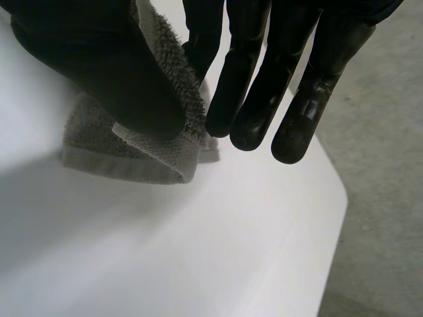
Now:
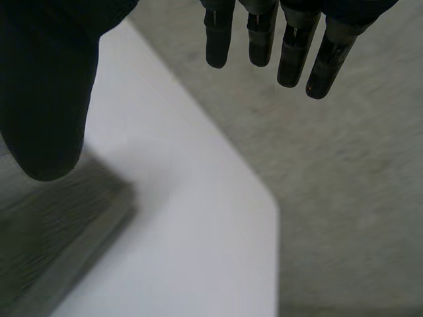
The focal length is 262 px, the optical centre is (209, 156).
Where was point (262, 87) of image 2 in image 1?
[359, 76]
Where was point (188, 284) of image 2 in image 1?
[250, 246]
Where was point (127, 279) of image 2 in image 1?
[206, 228]
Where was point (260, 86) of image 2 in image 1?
[357, 74]
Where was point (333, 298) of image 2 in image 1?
[388, 304]
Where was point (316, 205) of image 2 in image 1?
[391, 208]
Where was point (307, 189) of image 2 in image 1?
[385, 189]
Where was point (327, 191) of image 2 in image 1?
[408, 197]
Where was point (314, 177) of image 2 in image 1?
[397, 179]
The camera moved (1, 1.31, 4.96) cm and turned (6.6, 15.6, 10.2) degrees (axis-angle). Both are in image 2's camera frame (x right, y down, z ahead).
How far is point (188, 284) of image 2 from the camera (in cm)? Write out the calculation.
Match in image 1: (250, 246)
Lens distortion: small
With the camera's turn undone = (250, 246) rotated by (-6.6, -15.6, -10.2) degrees = (197, 277)
Parallax in x = 197 - 188 = 9 px, too small to triangulate
Estimated depth ≈ 30.3 cm
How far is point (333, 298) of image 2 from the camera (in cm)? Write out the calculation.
Match in image 1: (388, 304)
Lens distortion: small
With the camera's turn undone = (388, 304) rotated by (-6.6, -15.6, -10.2) degrees = (328, 295)
Parallax in x = 328 - 333 = -5 px, too small to triangulate
Estimated depth ≈ 80.4 cm
